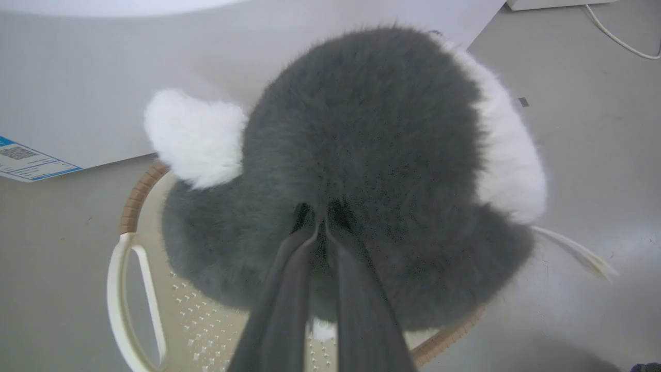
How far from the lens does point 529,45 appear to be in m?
0.533

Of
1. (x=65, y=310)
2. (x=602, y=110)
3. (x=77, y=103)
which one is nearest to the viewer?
(x=77, y=103)

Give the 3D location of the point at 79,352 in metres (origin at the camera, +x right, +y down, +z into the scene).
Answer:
(-0.325, 0.227, 0.311)

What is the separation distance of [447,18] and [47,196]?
586 mm

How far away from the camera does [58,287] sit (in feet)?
1.088

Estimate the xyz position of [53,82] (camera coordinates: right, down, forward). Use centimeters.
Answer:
(-23.6, -8.4, 20.7)

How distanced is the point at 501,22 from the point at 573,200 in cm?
40.5

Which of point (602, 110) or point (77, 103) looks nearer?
point (77, 103)

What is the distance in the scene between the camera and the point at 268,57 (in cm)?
24.6

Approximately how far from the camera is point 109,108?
0.255 m

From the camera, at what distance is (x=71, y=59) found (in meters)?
0.192

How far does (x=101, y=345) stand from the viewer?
31.6 centimetres

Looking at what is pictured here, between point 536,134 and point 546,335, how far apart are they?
0.343 meters

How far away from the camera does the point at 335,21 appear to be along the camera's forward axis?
0.224 m

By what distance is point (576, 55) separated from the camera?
53.8 centimetres

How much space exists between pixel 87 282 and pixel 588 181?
2.734 ft

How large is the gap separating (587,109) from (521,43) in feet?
0.636

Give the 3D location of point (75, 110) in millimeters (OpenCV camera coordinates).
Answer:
(-254, -69, 245)

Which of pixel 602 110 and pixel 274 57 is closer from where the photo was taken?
pixel 274 57

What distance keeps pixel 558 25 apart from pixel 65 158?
0.976 m

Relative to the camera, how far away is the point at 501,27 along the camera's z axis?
0.541m

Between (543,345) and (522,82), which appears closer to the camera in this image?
(543,345)

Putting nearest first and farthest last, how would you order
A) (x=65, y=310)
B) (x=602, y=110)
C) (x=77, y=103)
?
(x=77, y=103), (x=65, y=310), (x=602, y=110)
